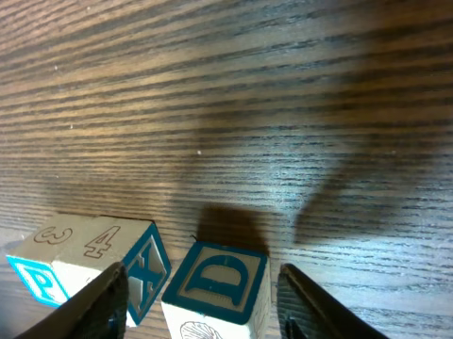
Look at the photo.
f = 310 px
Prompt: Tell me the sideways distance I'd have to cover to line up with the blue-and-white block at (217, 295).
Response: Should be 0.5cm to the right.

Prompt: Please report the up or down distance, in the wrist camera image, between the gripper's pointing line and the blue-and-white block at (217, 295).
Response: 0.6cm down relative to the gripper axis.

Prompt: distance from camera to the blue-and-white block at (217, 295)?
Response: About 9.7cm.

